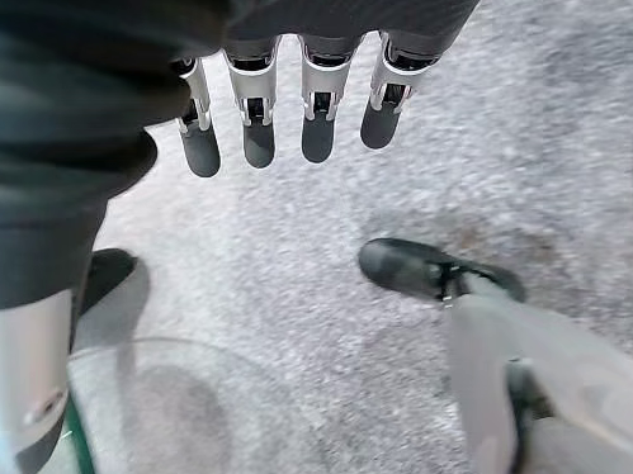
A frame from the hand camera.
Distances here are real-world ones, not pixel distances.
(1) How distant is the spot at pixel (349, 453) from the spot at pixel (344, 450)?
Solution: Approximately 0.8 cm.
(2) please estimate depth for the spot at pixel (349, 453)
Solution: Approximately 60.1 cm.
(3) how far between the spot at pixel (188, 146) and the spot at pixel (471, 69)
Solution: Approximately 50.4 cm.
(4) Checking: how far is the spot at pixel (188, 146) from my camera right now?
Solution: Approximately 14.9 cm.
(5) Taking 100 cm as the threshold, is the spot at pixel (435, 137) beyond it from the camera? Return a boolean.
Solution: False
